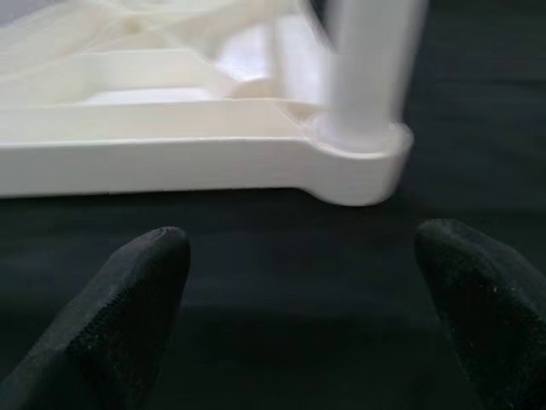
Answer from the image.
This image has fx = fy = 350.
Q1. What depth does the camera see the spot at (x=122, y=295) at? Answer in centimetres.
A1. approximately 6.6 cm

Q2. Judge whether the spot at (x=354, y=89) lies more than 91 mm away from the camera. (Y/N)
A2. Y

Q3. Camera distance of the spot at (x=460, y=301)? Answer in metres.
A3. approximately 0.077 m

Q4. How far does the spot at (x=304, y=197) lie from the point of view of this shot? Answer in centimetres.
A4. approximately 19.5 cm

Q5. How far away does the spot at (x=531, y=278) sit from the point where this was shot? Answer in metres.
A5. approximately 0.065 m

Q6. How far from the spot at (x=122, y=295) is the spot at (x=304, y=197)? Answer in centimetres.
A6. approximately 13.7 cm

